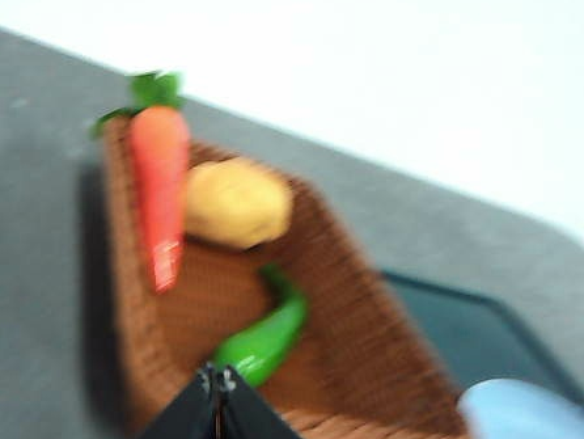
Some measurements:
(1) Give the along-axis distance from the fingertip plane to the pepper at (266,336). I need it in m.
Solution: 0.180 m
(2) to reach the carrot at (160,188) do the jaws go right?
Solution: nope
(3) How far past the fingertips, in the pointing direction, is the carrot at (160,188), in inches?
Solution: 10.6 in
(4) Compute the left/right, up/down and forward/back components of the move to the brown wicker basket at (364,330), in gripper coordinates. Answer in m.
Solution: right: 0.095 m, down: 0.103 m, forward: 0.232 m
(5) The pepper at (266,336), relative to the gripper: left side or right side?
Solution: right
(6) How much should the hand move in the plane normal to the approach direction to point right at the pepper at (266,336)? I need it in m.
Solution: right: 0.027 m, down: 0.080 m
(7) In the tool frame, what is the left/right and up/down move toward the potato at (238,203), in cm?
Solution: right: 1.5 cm, down: 3.5 cm
